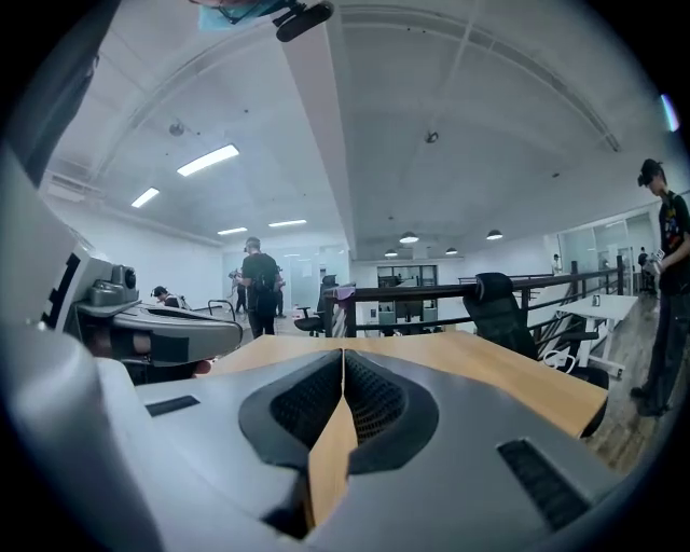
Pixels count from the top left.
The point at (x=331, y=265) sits 19ft from the camera.
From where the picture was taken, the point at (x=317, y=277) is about 18ft away.
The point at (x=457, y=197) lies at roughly 12ft from the camera.
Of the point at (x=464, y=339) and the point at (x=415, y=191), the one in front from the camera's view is the point at (x=464, y=339).
